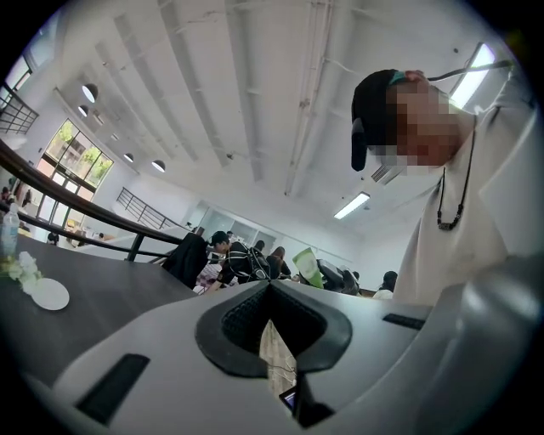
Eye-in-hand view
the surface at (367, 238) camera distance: 3.38 m
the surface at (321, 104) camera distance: 1.43 m
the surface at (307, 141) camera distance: 2.06 m
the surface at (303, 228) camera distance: 3.88 m
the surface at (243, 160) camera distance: 3.75 m
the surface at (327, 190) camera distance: 3.17 m
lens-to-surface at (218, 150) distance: 3.70 m
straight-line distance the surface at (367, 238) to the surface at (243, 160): 4.53 m
